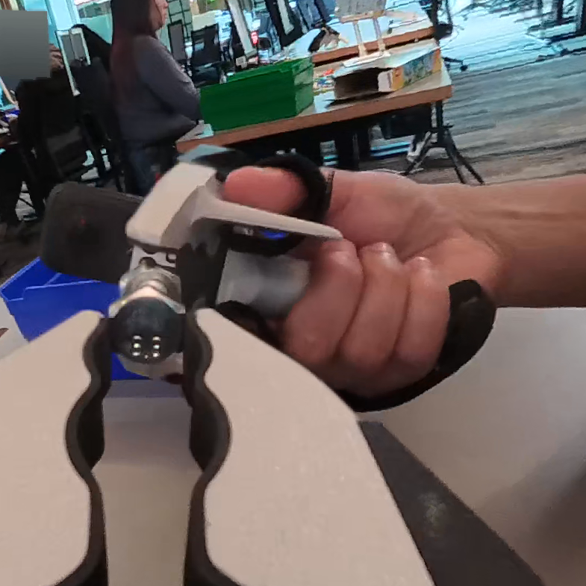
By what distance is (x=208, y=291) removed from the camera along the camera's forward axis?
24.4 centimetres

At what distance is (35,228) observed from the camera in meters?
4.104

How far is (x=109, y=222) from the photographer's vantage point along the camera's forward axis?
0.288 m

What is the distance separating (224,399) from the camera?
97mm

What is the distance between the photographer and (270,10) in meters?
3.731

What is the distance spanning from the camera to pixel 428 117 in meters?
1.952

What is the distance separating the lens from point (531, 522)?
326mm

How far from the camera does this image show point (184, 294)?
23.3cm
